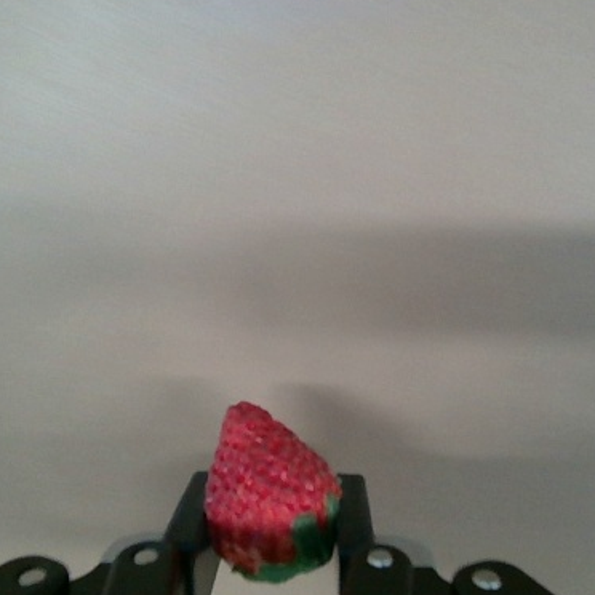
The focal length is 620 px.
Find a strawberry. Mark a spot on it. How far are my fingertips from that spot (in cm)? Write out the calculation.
Where the fingertips would meet: pixel (281, 511), depth ≈ 16.4 cm
Strawberry: pixel (266, 498), depth ≈ 13.1 cm
Forward = object depth − fingertip depth = 13.1 − 16.4 = -3.3 cm
Right of the fingertips ≈ -0.1 cm
Down from the fingertips ≈ -1.5 cm
Total distance = √(forward² + right² + down²) = √((-3.3)² + (-0.1)² + (-1.5)²) = 3.6 cm
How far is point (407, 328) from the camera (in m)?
0.179
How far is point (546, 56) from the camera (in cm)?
16.2
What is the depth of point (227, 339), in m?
0.181
